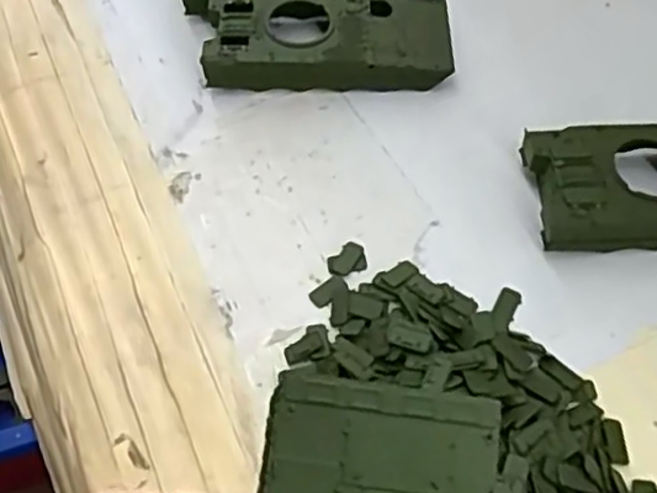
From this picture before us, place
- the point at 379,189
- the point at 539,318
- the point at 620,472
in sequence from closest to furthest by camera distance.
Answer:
1. the point at 620,472
2. the point at 539,318
3. the point at 379,189

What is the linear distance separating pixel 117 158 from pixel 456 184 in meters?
0.138

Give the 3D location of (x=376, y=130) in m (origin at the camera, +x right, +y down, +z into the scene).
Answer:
(0.020, -0.049, 0.328)

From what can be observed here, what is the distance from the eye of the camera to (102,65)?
349mm

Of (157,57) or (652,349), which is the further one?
(157,57)

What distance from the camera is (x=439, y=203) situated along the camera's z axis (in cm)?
30.6

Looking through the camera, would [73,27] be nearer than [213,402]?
No

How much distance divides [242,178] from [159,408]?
101 millimetres

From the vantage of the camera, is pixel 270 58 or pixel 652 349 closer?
pixel 652 349

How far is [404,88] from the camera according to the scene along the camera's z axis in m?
0.334

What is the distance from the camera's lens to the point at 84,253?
0.288 metres

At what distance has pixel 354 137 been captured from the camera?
325 mm

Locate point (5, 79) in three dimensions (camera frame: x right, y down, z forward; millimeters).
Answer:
(-144, -75, 338)

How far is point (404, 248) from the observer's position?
29.4 cm

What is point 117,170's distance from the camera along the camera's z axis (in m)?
0.312

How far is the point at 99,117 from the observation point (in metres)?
0.329

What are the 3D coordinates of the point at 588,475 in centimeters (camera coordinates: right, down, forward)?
(7.7, 6.8, 23.9)

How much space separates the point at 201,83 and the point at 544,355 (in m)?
0.182

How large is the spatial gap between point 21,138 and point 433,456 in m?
0.236

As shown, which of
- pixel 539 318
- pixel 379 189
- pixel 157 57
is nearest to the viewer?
pixel 539 318

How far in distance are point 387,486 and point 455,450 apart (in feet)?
0.051

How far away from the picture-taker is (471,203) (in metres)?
0.305

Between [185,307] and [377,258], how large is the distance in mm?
73
